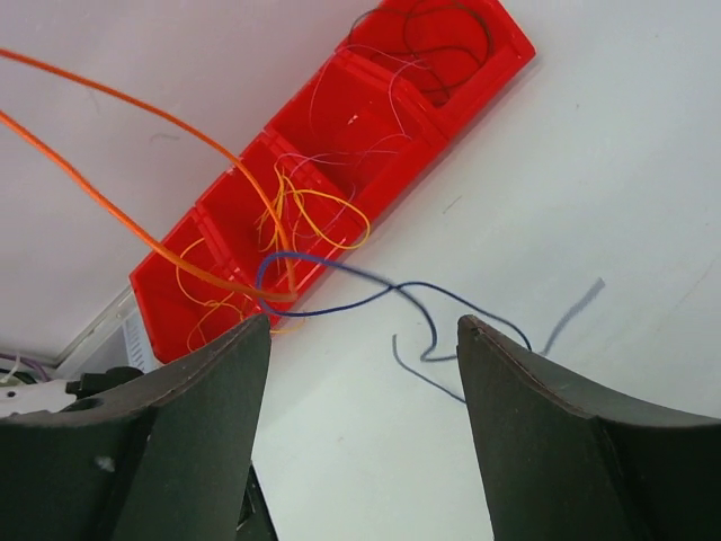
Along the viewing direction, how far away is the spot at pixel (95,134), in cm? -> Roughly 51.0 centimeters.
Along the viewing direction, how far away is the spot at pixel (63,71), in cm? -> Roughly 45.6 centimeters.
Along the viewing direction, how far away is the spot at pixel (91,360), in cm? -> Roughly 64.2 centimeters.
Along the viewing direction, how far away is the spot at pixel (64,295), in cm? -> Roughly 62.2 centimeters.
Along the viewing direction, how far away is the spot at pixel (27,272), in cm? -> Roughly 57.6 centimeters.
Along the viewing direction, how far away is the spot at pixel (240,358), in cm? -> Roughly 11.6 centimeters.
